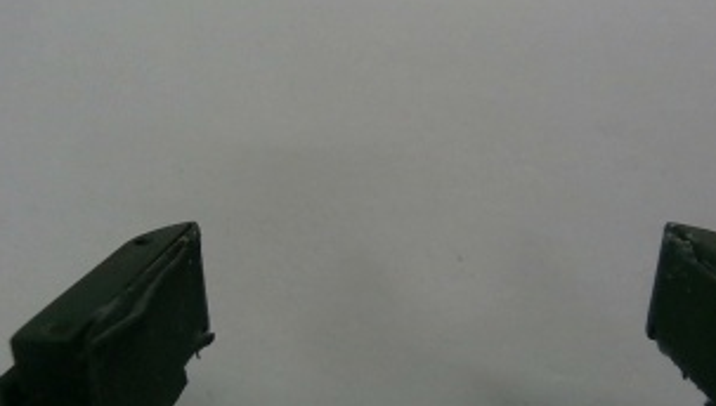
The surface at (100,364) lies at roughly 6 cm from the camera.
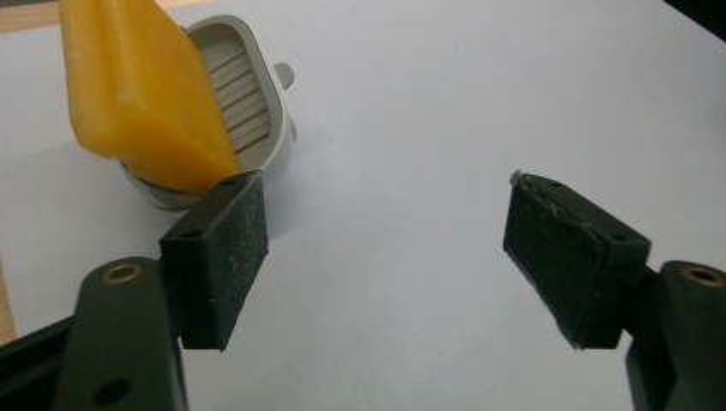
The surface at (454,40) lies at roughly 35 cm from the camera.
